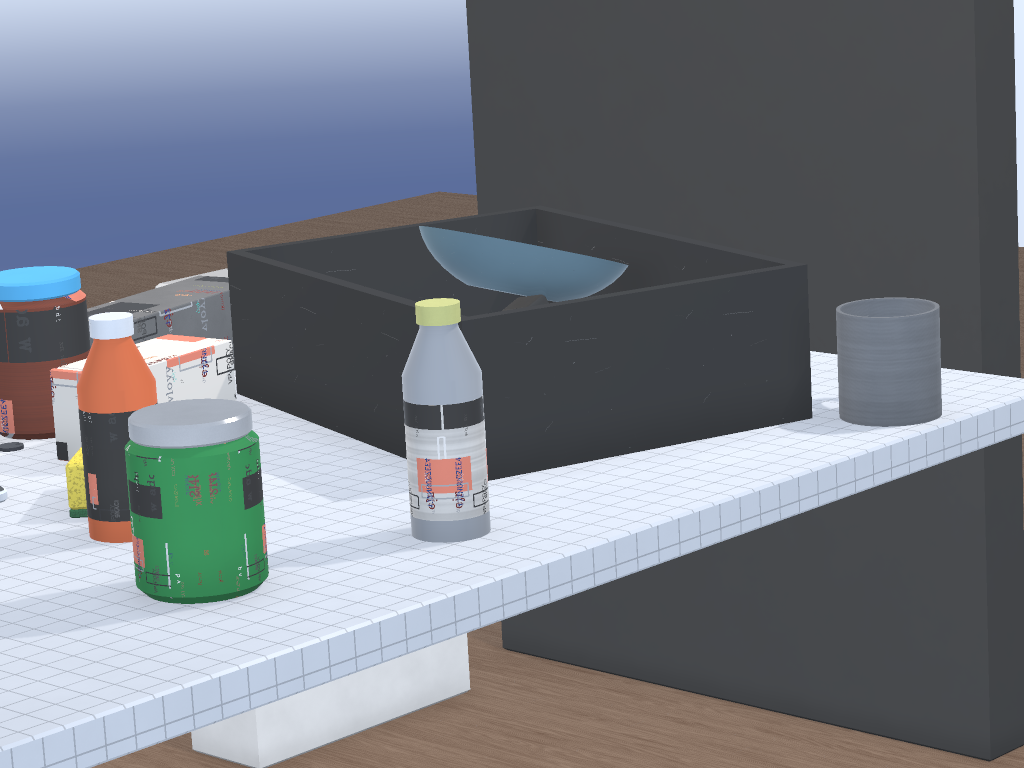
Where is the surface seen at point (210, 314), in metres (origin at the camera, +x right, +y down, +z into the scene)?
(-0.256, -0.059, 2.638)

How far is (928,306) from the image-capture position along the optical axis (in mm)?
2380

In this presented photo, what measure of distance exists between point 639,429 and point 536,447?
8.9 centimetres

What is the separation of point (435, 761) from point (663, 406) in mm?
1802

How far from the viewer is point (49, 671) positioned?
1855mm

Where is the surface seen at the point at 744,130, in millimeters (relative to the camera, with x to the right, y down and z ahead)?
(299, -326, 3998)

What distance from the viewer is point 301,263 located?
2.581 m

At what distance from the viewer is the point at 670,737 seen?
408.3 cm

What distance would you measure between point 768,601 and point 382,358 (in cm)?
186.8

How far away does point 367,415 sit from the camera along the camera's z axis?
237.4 cm

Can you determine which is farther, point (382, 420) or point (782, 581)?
point (782, 581)

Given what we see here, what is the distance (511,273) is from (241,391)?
10.70 inches

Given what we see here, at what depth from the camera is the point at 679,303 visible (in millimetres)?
2307

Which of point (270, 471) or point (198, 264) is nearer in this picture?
point (270, 471)

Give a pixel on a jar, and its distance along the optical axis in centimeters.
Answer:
[196, 501], 195.9 centimeters

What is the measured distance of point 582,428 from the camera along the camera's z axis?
228.2 cm

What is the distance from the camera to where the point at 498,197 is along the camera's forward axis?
14.192 feet

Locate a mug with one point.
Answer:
[889, 361]

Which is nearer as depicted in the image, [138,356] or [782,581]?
[138,356]
